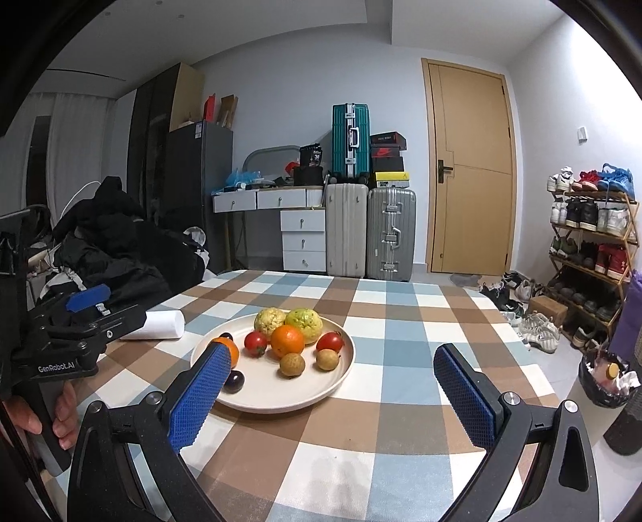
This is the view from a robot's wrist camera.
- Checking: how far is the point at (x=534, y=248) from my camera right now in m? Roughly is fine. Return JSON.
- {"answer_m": 1.7}
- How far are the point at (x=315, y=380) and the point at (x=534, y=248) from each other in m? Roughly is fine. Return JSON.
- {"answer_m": 2.4}
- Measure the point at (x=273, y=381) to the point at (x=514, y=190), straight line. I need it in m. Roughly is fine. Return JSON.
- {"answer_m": 2.7}
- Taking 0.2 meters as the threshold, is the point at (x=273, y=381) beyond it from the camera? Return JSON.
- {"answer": true}
